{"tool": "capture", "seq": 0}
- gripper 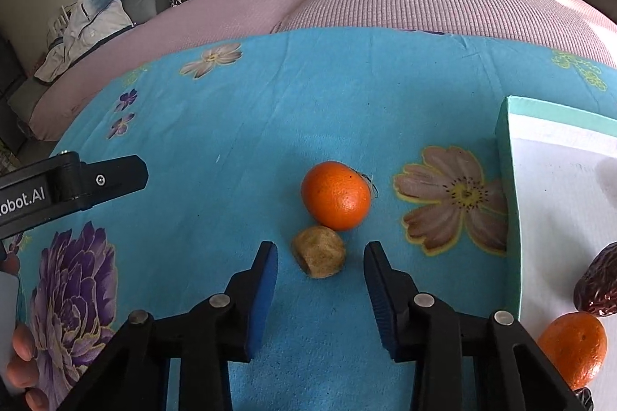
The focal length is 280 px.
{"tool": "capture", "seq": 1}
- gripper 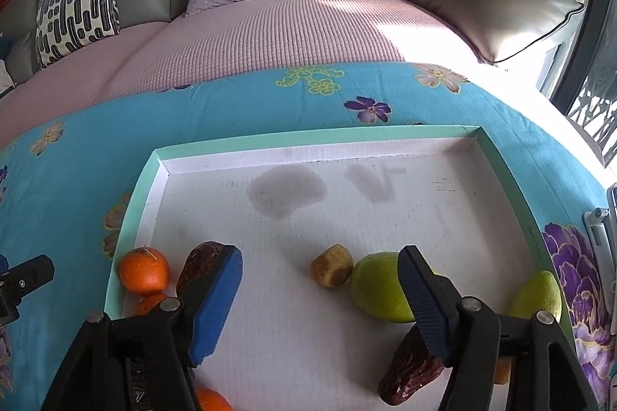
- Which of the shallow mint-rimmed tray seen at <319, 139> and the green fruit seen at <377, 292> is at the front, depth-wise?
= green fruit
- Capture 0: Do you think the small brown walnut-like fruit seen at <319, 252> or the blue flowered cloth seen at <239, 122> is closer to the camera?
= small brown walnut-like fruit
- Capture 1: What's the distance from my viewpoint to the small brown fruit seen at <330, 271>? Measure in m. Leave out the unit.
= 0.151
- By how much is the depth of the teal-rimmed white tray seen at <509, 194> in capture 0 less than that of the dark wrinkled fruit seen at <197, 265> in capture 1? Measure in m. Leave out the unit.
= 0.034
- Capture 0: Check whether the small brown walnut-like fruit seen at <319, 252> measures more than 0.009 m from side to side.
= Yes.
